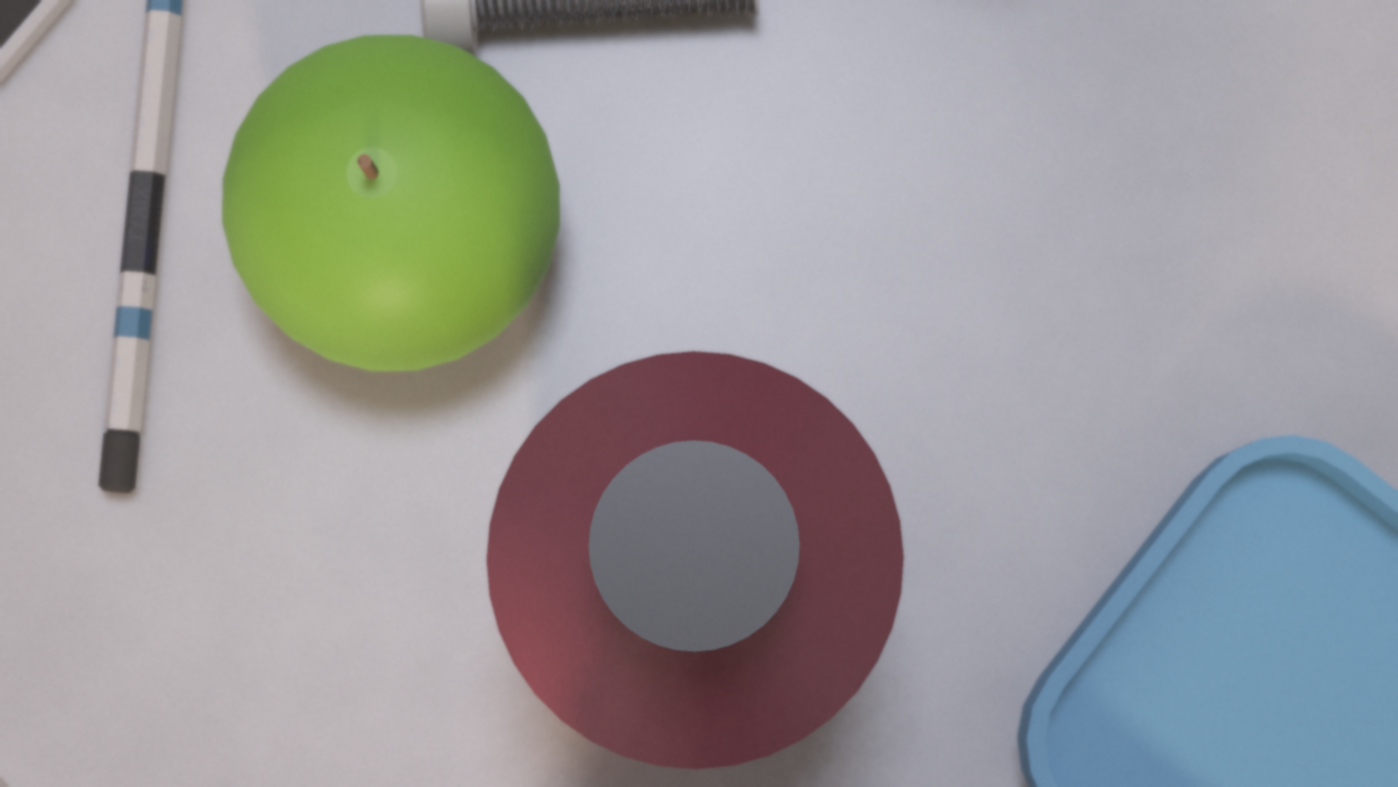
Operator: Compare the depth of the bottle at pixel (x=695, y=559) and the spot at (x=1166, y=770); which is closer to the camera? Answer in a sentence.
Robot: Of the bottle at pixel (x=695, y=559) and the spot at (x=1166, y=770), the shallower in depth is the bottle at pixel (x=695, y=559).
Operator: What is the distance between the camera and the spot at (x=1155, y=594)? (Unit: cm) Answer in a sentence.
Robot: Seen from the camera, the spot at (x=1155, y=594) lies at a depth of 48.9 centimeters.
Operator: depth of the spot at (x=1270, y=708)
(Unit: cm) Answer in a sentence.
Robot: The spot at (x=1270, y=708) has a depth from the camera of 48.6 centimeters.
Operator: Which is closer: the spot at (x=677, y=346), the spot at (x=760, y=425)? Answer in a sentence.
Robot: Looking at the spot at (x=677, y=346) and the spot at (x=760, y=425), what sits nearer the lens is the spot at (x=760, y=425).
